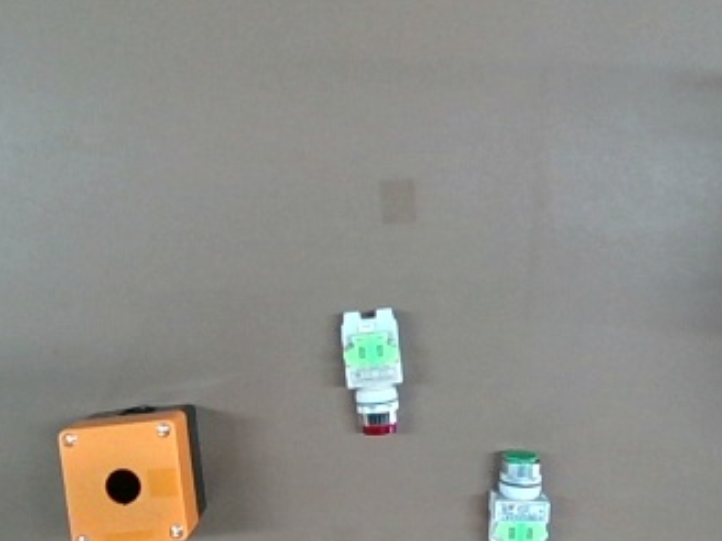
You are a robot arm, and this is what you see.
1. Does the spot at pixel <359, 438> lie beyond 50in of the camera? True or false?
False.
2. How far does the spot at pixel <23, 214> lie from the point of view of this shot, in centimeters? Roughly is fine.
About 58cm.
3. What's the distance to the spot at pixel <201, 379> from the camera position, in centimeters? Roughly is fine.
About 58cm.
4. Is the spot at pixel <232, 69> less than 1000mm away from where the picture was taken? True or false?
True.
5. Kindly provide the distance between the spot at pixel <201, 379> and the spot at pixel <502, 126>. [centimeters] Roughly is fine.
About 27cm.
